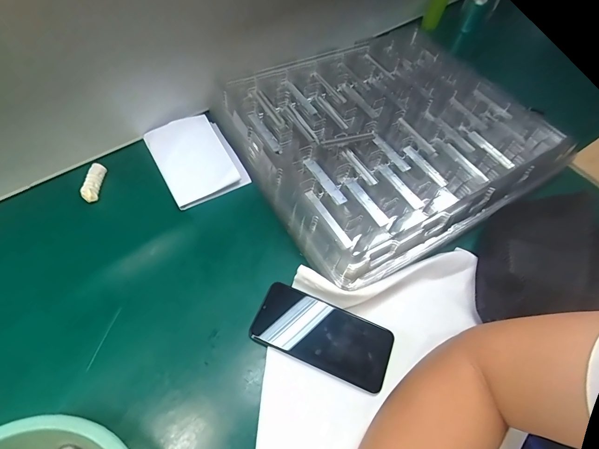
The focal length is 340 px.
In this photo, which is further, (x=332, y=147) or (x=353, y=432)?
(x=332, y=147)

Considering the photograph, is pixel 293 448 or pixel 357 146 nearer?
pixel 293 448

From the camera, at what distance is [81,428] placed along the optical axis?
272 mm

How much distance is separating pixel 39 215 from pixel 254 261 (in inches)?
11.41

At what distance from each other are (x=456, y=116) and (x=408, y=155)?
12.4 centimetres

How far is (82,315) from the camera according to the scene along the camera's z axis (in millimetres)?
384

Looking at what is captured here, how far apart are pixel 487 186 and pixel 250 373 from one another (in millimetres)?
388

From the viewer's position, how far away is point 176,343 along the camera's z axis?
38.1cm

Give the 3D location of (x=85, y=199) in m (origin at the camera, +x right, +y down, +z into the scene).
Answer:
(-0.287, -0.033, 0.452)

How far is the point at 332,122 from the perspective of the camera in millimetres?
510

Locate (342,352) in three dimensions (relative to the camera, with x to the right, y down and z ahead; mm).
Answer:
(48, 142, 373)

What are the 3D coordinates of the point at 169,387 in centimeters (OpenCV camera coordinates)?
(-13.9, 17.4, 35.7)

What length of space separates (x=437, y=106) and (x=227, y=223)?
1.290 ft

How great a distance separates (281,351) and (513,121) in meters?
0.514

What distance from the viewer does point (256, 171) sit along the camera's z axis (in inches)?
19.09

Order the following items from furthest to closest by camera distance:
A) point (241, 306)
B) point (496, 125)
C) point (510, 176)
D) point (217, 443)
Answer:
point (496, 125), point (510, 176), point (241, 306), point (217, 443)

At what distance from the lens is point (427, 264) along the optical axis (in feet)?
1.367

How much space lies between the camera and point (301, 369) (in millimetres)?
362

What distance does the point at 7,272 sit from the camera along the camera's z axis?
39.8cm

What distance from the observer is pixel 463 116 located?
1.763 feet

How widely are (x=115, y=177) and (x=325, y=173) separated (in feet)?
0.965

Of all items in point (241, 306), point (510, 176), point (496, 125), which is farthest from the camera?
point (496, 125)

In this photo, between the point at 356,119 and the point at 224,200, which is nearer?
the point at 224,200
